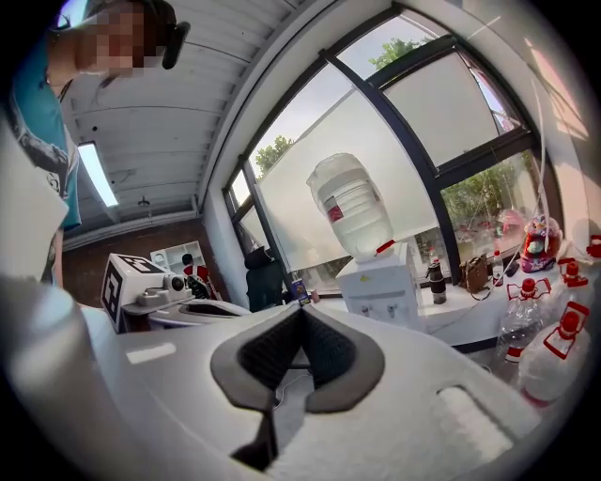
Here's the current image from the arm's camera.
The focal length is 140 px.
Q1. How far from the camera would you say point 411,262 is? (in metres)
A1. It's 0.524 metres away.

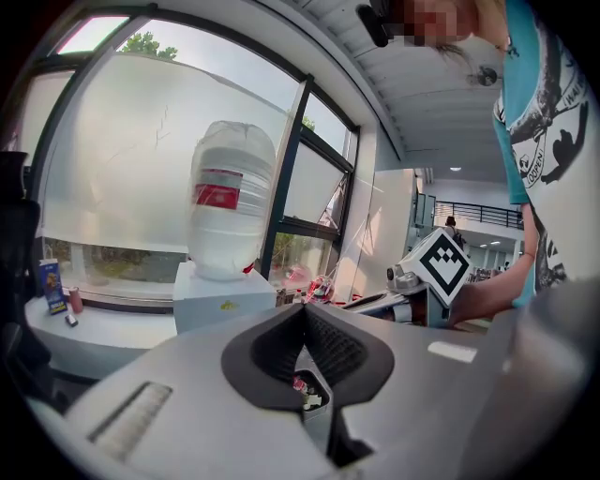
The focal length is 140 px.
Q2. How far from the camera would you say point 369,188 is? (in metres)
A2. It's 1.395 metres away.

